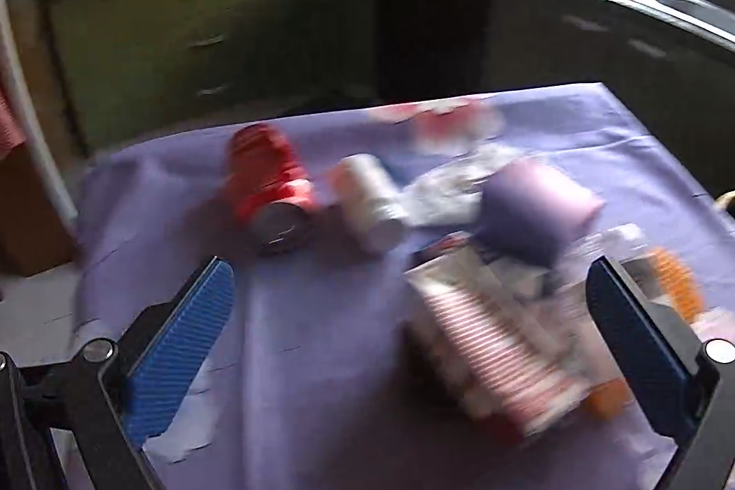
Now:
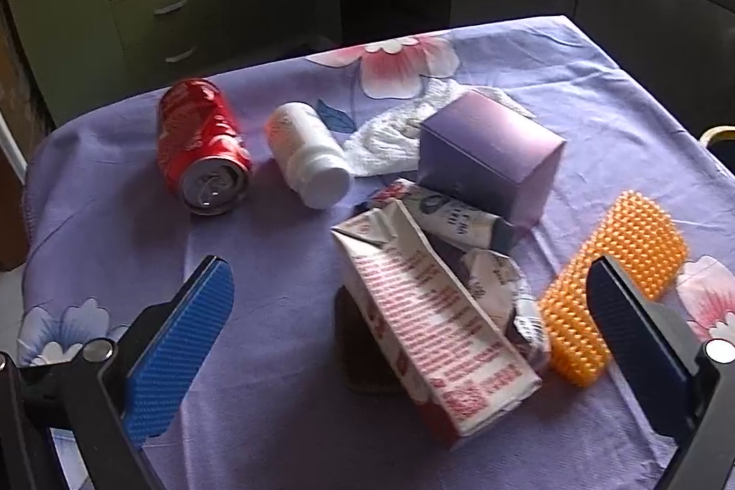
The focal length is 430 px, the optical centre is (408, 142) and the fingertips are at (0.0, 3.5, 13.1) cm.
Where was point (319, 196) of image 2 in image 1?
[378, 242]
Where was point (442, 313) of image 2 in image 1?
[504, 341]
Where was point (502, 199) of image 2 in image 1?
[545, 253]
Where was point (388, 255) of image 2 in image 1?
[459, 293]
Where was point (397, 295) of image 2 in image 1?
[467, 327]
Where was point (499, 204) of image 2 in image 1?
[542, 258]
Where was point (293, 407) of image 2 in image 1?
[356, 424]
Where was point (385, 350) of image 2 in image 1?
[444, 377]
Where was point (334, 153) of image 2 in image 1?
[396, 205]
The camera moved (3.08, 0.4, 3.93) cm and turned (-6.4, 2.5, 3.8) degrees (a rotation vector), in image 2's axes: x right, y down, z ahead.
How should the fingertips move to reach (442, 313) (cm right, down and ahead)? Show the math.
Same point in image 1: (504, 341)
Lens distortion: too large to triangulate
Depth ≈ 16.8 cm
Right of the camera ≈ 1.4 cm
Down from the camera ≈ 7.1 cm
Offset = (right, down, depth) - fingertips = (1.4, 7.1, 16.8) - (0.0, 3.5, 13.1) = (1.4, 3.6, 3.7) cm
Between the fingers? no
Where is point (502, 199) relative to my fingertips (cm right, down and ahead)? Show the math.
Same point in image 1: (545, 253)
Lens distortion: too large to triangulate
Depth ≈ 24.1 cm
Right of the camera = (x - centre x) * depth / focal length = (502 - 408) * 24.1 / 430 = 5.3 cm
Down from the camera = (y - centre y) * depth / focal length = (199 - 142) * 24.1 / 430 = 3.2 cm
Offset = (right, down, depth) - fingertips = (5.3, 3.2, 24.1) - (0.0, 3.5, 13.1) = (5.3, -0.3, 11.0) cm
Between the fingers? no
